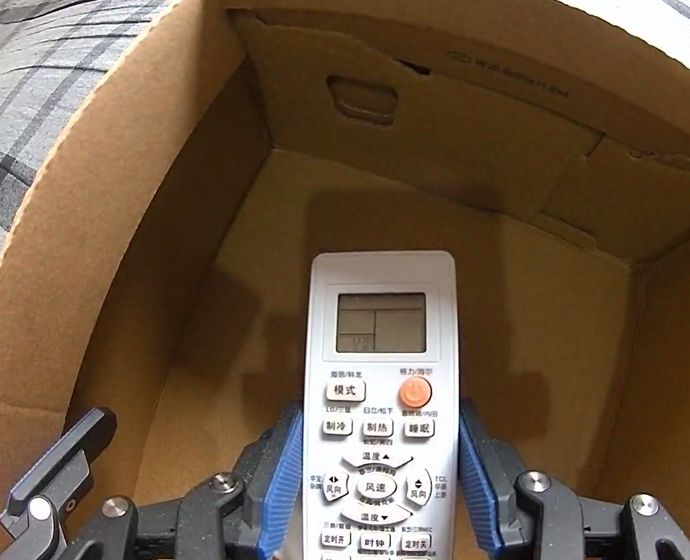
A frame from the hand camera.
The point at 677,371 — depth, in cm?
10.2
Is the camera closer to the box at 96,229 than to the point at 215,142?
Yes
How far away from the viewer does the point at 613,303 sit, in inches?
6.1
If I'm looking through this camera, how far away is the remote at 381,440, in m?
0.103
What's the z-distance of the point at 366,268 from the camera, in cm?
12.1
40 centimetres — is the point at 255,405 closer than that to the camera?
Yes
